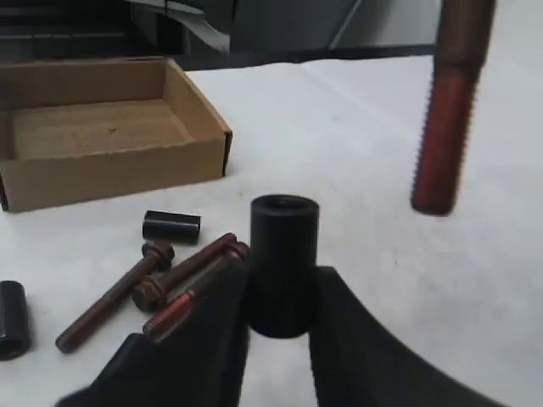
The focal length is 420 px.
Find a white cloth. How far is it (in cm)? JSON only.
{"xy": [356, 128], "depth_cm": 44.5}
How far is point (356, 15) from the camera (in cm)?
98.1
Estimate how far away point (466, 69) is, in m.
0.08
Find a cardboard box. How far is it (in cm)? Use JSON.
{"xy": [110, 174], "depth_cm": 28.2}
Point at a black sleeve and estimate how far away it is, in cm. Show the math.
Location: (283, 253)
Endpoints: (280, 338), (284, 194)
Size in pixels = sqrt((284 - 280)**2 + (338 - 194)**2) = 144 px
Real size ~ 3.7 cm
Distance = focal length * real size / size in pixels = 420 * 3.7 / 144 = 10.8 cm
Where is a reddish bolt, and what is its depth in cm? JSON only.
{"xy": [450, 110], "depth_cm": 8.7}
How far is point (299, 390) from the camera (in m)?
0.20
